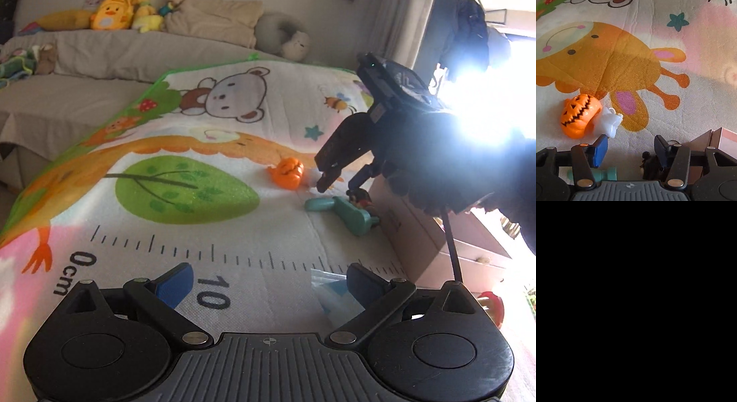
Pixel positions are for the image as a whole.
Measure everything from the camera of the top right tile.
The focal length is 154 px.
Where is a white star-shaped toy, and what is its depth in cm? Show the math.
Pixel: (609, 124)
Endpoints: (595, 117), (617, 128)
Apparent span = √((617 − 595)² + (128 − 117)²) = 25 px
Actual span ≈ 2.8 cm
Distance from the camera = focal length × actual span ÷ apparent span = 154 × 2.8 ÷ 25 = 17.2 cm
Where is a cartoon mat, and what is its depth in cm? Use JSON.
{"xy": [649, 49], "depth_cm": 27.0}
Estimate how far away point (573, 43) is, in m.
0.26
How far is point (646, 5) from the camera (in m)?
0.30
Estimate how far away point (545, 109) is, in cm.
18.8
